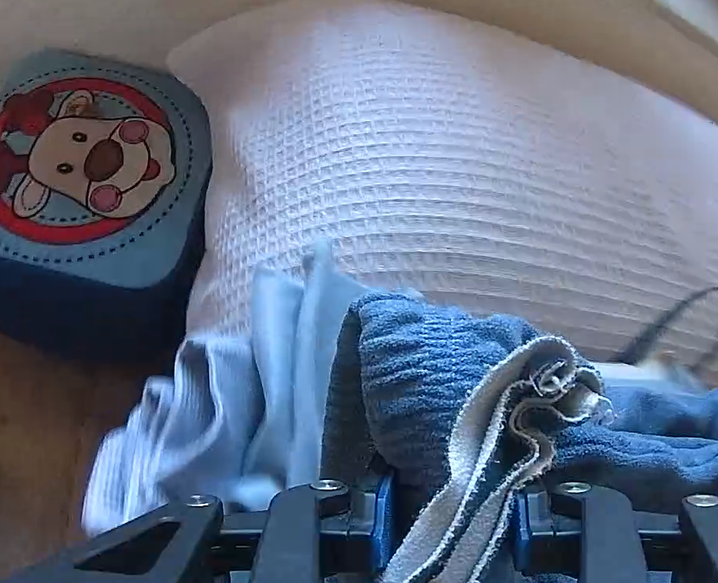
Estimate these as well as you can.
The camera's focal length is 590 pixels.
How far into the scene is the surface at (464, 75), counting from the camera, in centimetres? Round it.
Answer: 39
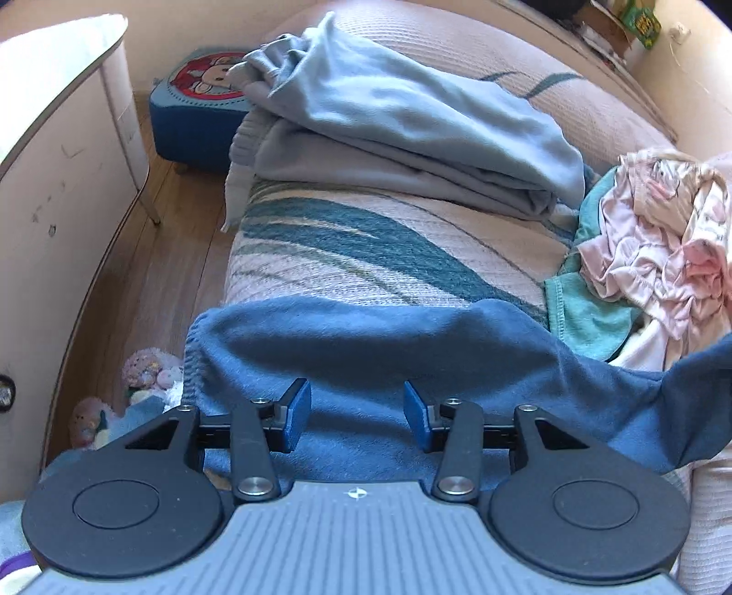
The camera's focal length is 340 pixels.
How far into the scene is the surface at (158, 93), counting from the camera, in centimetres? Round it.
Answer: 47
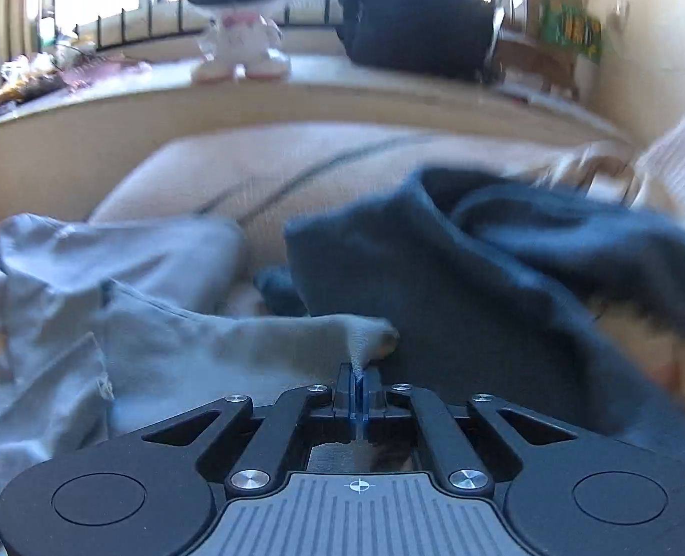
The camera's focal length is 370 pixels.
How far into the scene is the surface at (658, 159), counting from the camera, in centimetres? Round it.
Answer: 24
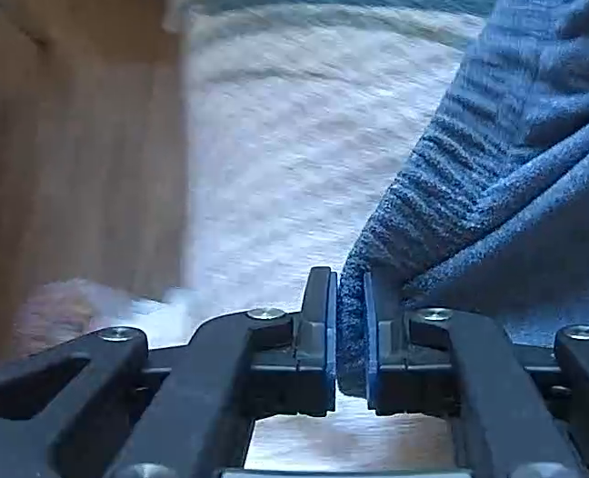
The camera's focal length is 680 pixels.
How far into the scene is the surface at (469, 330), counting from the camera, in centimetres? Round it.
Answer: 10
